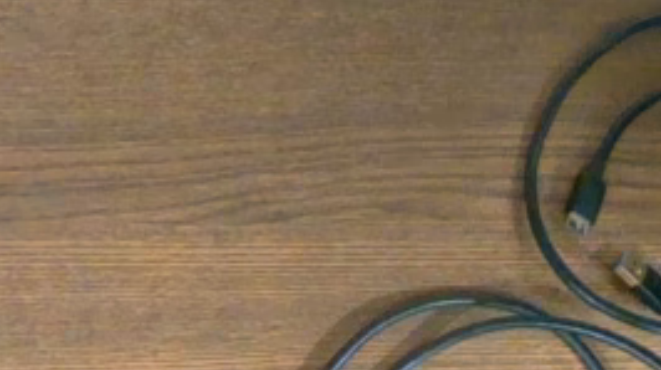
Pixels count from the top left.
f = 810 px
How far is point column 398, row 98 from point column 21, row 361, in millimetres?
approx. 190 millimetres
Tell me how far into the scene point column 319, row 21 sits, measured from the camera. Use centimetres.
approx. 36.7 centimetres
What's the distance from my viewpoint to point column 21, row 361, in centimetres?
approx. 31.8 centimetres
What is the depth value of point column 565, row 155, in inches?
approx. 14.4 inches
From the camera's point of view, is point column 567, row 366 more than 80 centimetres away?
nope
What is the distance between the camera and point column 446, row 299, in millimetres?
approx. 340 millimetres
